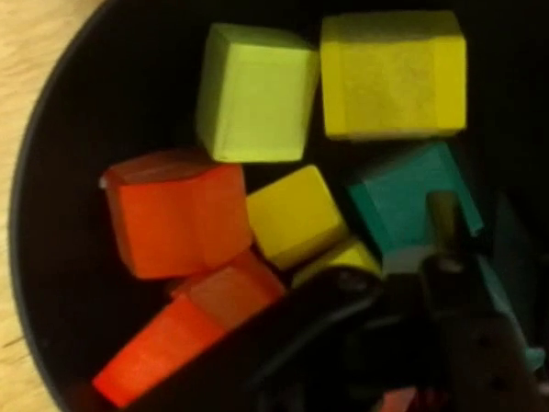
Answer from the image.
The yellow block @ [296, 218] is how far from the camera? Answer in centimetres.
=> 20.8 cm
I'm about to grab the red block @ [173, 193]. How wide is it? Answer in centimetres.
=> 3.7 cm
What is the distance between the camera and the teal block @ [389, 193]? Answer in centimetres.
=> 20.8 cm
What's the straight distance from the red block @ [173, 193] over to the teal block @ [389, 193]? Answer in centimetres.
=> 6.5 cm
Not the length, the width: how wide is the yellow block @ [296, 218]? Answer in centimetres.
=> 2.7 cm
